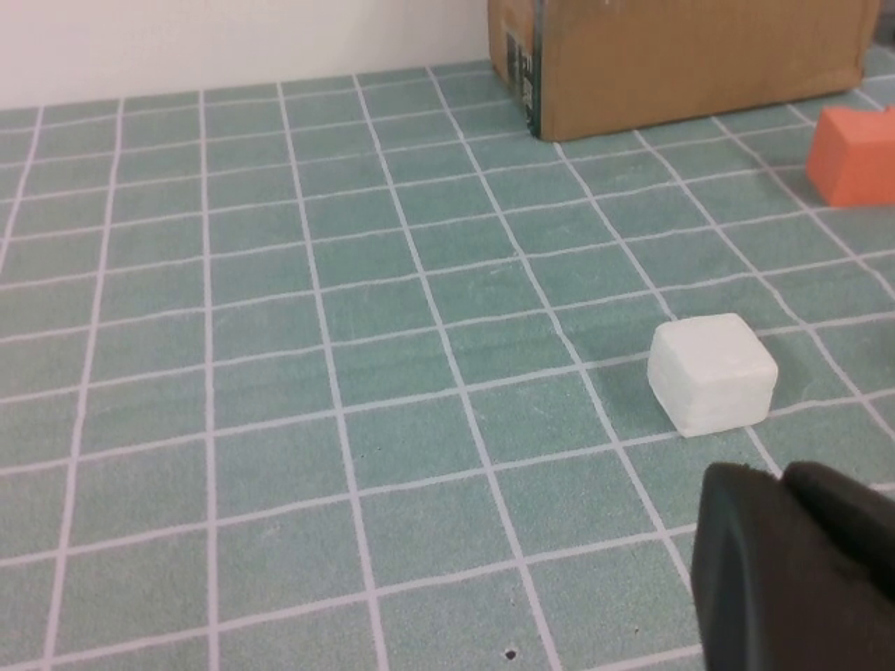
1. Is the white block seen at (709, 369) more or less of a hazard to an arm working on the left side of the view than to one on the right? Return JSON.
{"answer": "less"}
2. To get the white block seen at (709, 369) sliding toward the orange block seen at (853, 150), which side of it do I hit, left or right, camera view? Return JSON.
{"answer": "left"}
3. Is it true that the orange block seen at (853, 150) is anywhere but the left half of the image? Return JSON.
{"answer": "yes"}
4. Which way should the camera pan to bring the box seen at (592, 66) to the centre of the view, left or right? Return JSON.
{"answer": "right"}
